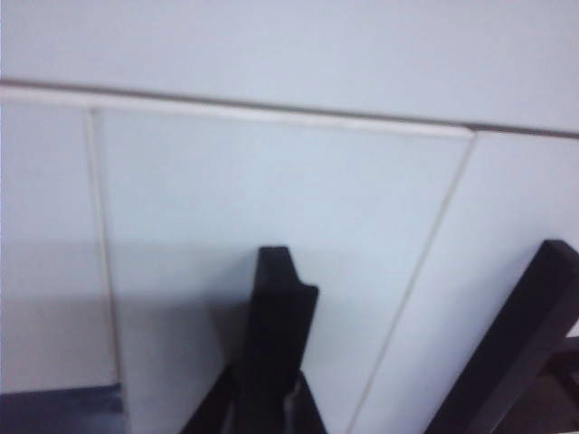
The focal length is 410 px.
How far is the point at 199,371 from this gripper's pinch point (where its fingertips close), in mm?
15

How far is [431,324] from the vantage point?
0.361 feet

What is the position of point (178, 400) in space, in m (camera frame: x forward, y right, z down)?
(0.104, -0.030, 0.046)

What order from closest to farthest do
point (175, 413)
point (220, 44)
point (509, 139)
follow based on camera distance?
1. point (220, 44)
2. point (509, 139)
3. point (175, 413)

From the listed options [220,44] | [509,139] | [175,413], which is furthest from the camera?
[175,413]

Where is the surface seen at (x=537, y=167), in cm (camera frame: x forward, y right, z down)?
(8.8, 5.1, -1.1)

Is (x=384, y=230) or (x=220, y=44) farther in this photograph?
(x=384, y=230)

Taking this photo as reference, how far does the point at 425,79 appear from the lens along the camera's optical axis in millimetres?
72

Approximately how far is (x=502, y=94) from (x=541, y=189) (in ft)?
0.090

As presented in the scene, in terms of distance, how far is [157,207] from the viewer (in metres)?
0.074

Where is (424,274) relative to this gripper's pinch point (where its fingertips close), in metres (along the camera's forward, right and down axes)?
(0.004, 0.040, -0.024)

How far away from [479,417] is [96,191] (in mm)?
121

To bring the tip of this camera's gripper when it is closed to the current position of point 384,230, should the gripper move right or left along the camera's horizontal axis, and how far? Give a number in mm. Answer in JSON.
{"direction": "right", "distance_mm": 28}

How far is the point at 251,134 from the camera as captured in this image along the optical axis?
0.229 feet

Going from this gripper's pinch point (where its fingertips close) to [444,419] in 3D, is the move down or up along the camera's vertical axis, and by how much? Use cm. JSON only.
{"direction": "down", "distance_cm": 2.7}

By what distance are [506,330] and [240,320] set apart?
0.238 feet

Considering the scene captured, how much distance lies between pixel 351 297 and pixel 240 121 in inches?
1.99

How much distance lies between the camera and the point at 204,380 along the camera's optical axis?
0.333 feet

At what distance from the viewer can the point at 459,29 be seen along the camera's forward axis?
6.8 centimetres

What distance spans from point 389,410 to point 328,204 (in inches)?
3.29

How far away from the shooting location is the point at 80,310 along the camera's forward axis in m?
0.083

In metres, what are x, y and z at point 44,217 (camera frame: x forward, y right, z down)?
(0.071, -0.043, 0.000)

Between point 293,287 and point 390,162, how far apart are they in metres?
0.030

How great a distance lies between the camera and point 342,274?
0.304ft

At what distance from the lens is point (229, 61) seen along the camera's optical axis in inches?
2.50

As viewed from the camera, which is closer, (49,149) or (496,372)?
(49,149)

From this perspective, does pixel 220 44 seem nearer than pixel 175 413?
Yes
